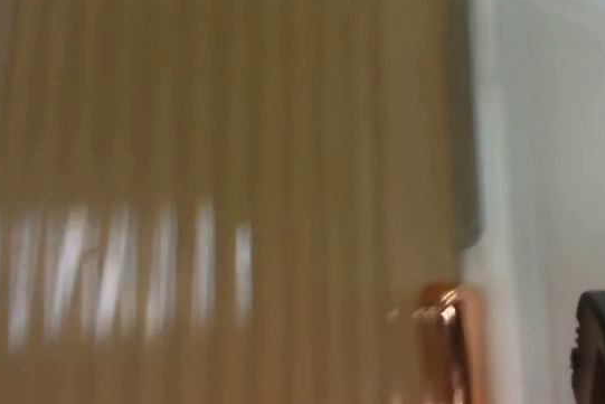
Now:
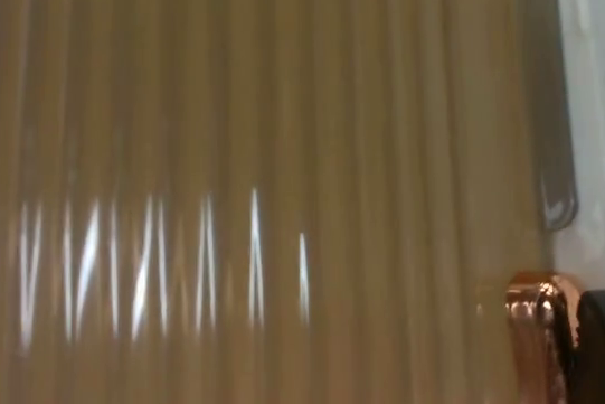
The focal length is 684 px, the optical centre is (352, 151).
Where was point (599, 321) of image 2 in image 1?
on the gripper
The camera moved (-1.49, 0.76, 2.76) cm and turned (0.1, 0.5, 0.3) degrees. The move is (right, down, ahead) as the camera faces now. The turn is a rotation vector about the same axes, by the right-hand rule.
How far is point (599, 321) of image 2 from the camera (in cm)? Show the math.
In image 1: it moves with the camera, so can't triangulate
Estimated depth ≈ 10.7 cm
